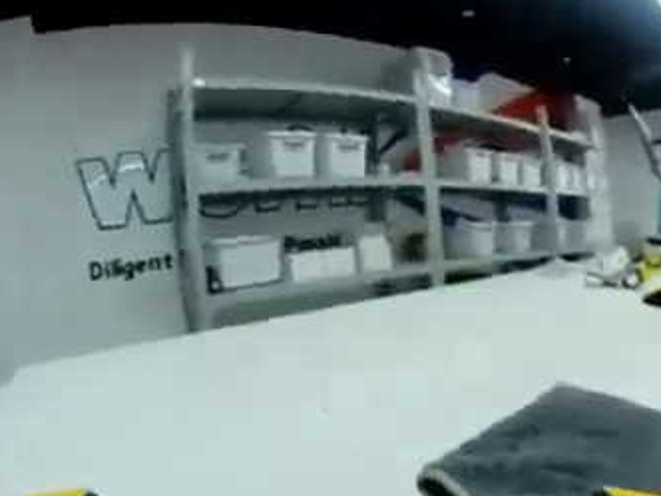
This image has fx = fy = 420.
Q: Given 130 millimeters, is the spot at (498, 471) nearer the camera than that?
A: No.
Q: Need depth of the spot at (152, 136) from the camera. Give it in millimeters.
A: The spot at (152, 136) sits about 2507 millimeters away.
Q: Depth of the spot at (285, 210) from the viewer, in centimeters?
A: Looks like 291.0 centimeters.
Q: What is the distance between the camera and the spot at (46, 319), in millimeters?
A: The depth is 2085 millimeters.
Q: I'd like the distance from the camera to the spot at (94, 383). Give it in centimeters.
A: Roughly 60.5 centimeters.
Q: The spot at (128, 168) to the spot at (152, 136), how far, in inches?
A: My estimate is 10.2 inches.
